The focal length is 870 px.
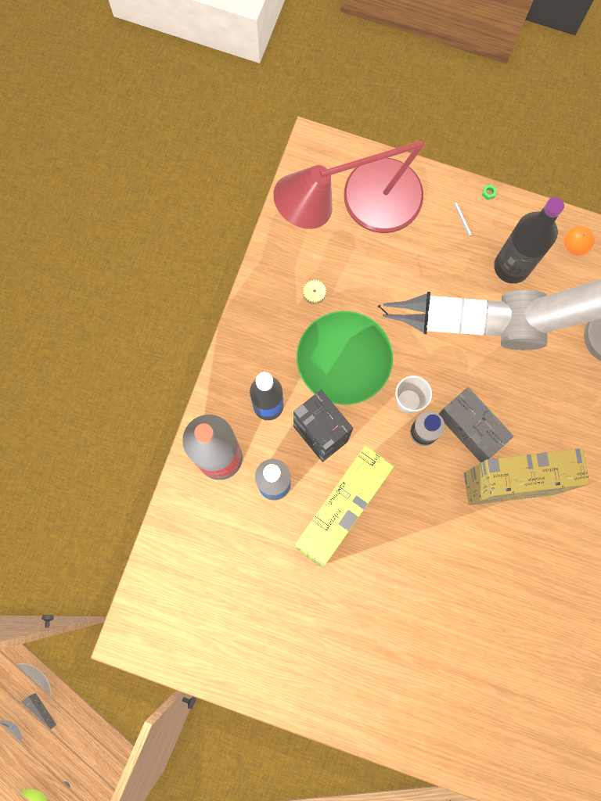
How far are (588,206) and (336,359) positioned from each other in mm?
1398

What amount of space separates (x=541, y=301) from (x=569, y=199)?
1314mm

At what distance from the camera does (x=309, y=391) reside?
1.731 metres

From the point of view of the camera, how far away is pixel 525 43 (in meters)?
2.841

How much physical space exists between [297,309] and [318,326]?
6.9cm

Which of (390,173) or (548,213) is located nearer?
(548,213)

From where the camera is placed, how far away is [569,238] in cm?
175.0

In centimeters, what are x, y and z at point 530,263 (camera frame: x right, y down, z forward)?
(43.7, -26.2, 165.9)

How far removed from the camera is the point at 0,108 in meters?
2.786

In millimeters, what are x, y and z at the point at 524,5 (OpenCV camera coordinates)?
(653, -1151, 2540)

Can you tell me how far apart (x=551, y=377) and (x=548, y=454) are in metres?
0.289

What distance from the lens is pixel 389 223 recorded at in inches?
70.15

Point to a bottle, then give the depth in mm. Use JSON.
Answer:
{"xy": [267, 396], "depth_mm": 1553}

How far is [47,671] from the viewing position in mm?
2439

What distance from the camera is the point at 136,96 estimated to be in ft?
9.174

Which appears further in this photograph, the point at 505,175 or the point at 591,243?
the point at 505,175

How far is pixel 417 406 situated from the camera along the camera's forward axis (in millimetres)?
1723

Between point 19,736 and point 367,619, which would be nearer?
point 367,619
